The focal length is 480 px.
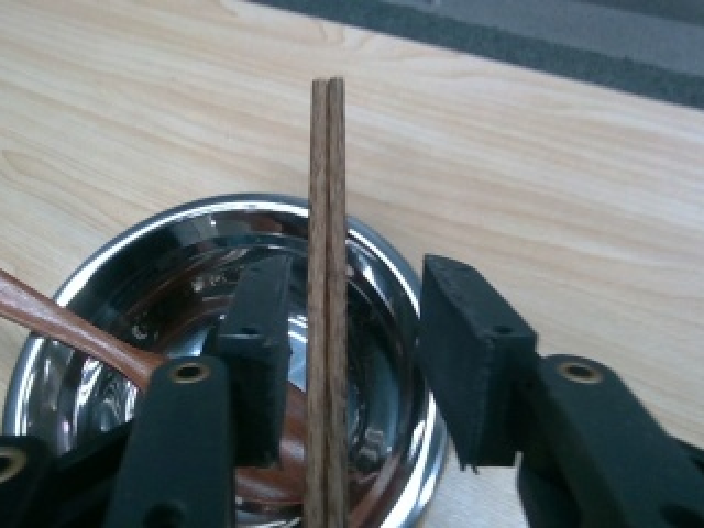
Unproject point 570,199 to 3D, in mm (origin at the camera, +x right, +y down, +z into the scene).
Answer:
(104, -31, 236)

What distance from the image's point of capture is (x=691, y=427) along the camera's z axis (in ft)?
0.593

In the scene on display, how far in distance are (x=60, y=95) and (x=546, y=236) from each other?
0.294 m

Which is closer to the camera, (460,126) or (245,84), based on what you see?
(460,126)

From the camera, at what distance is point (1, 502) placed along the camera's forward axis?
0.159 ft

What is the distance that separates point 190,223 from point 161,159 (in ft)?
0.337

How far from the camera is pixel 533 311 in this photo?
0.205 metres

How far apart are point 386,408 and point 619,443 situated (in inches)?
3.99

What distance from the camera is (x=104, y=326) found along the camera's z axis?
0.162 m

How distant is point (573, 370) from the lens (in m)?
0.074

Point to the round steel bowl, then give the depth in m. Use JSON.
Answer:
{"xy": [126, 273], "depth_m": 0.168}

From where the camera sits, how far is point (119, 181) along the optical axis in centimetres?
24.8

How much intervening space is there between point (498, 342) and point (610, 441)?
20 mm

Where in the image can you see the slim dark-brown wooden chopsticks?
[326,273]

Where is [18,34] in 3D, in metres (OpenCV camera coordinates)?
(-0.239, -0.165, 0.322)

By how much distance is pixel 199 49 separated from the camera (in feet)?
1.002

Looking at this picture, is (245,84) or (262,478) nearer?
(262,478)

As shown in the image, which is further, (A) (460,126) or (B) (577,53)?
(B) (577,53)

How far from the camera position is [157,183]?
0.808 feet
